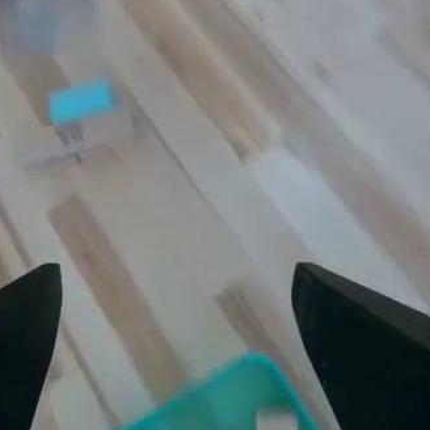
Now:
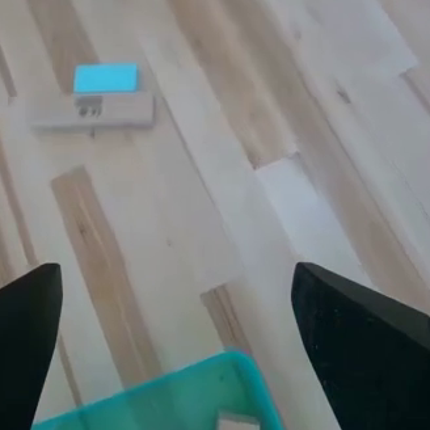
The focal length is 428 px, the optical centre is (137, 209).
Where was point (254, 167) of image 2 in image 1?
[244, 161]
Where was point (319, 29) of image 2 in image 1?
[283, 7]
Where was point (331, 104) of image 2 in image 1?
[309, 81]
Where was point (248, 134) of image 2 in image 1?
[232, 128]
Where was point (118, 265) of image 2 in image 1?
[128, 284]
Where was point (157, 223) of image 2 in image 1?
[159, 235]
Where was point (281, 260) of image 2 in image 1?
[289, 250]
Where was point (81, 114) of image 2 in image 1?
[64, 142]
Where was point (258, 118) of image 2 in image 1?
[239, 110]
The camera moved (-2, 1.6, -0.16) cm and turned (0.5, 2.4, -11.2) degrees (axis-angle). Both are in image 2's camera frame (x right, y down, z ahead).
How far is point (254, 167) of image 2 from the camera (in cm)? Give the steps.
Match in image 1: (244, 161)
Lens distortion: small
Corrected for the turn = (244, 161) rotated by (-0.5, -2.4, 11.2) degrees = (232, 185)
Disparity in x = 232 - 254 = -22 px
Pixels from centre = 232 - 137 = 95 px
Depth = (focal length * move right - pixels from centre * move ahead) / disparity = (428 * (-2) - 95 * (-0.16)) / (-22) = (-856 - (-15.2)) / (-22) = -840.8 / (-22) = 38.2 cm
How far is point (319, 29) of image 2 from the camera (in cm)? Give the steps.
Match in image 1: (283, 7)
Lens distortion: small
Corrected for the turn = (283, 7) rotated by (-0.5, -2.4, 11.2) degrees = (298, 44)
Disparity in x = 298 - 319 = -21 px
Pixels from centre = 298 - 137 = 161 px
Depth = (focal length * move right - pixels from centre * move ahead) / disparity = (428 * (-2) - 161 * (-0.16)) / (-21) = (-856 - (-25.76)) / (-21) = -830.24 / (-21) = 39.5 cm
